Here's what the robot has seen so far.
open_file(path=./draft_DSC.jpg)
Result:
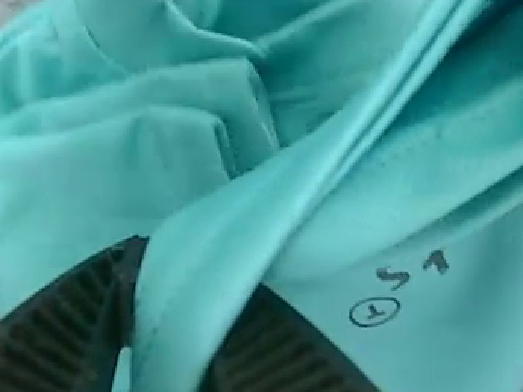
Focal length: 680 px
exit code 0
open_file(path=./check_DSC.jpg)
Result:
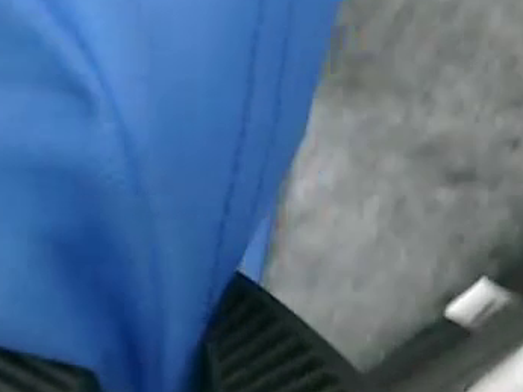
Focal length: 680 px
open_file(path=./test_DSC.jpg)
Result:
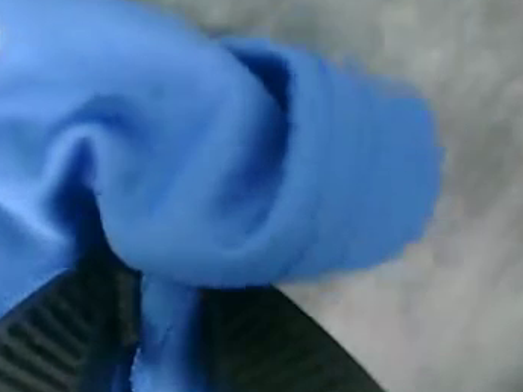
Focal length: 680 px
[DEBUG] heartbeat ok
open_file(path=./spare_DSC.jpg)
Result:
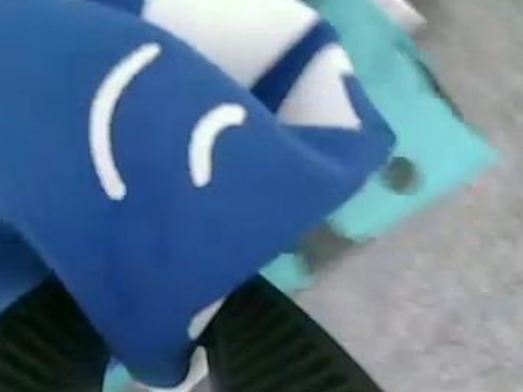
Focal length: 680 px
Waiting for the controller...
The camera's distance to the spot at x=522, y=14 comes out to 0.223 m.
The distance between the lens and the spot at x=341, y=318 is 0.253 m.
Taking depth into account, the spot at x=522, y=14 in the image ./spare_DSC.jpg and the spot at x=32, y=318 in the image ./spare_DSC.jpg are 0.186 m apart.
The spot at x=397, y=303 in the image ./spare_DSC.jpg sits 0.252 m from the camera.
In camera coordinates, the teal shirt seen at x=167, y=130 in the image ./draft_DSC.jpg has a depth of 0.155 m.
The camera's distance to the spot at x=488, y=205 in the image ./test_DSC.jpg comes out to 0.117 m.
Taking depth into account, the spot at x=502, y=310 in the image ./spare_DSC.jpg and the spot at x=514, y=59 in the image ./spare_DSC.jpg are 0.090 m apart.
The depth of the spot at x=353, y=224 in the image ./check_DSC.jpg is 0.179 m.
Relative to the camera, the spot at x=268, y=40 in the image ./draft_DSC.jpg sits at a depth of 0.159 m.
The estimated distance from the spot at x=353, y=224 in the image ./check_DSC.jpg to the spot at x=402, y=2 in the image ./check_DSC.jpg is 0.058 m.
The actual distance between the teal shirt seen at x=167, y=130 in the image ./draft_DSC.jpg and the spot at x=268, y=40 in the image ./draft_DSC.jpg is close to 0.032 m.
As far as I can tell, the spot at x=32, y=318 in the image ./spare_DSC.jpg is 0.103 m from the camera.
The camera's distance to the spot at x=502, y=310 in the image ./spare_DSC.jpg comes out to 0.256 m.
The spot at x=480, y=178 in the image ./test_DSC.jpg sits 0.114 m from the camera.
